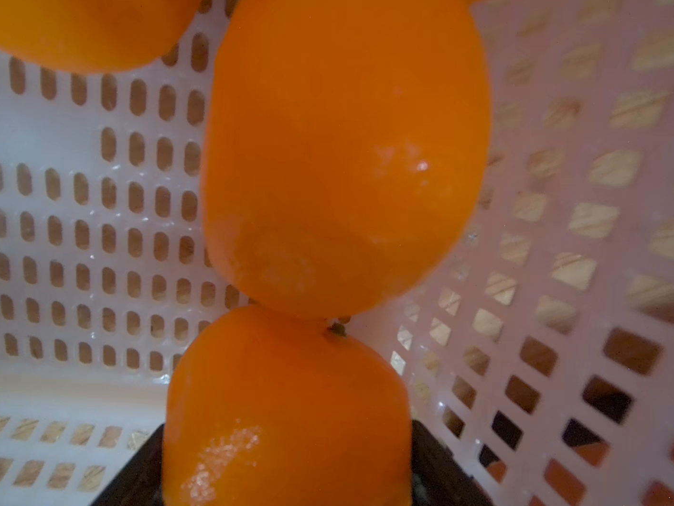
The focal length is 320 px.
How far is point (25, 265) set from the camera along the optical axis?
0.11 meters

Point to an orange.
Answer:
(283, 423)

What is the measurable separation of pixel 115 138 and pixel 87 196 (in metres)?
0.02

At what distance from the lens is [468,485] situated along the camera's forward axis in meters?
0.07

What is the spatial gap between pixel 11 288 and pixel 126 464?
0.09m

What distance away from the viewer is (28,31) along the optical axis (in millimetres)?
54

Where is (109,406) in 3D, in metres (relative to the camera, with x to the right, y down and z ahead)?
(-0.097, 0.061, 0.123)

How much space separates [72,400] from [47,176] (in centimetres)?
8.6

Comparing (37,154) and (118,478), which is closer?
(118,478)

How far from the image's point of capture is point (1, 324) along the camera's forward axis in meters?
0.11

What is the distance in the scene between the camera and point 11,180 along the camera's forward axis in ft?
0.32

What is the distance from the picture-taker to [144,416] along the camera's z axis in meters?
0.12

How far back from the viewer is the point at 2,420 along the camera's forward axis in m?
0.11

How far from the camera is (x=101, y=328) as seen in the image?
12.0cm

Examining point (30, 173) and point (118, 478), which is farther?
point (30, 173)

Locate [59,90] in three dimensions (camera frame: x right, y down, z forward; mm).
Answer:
(-92, -50, 94)

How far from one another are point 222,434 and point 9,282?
0.369 ft

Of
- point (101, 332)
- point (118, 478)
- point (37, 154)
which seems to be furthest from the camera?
point (101, 332)
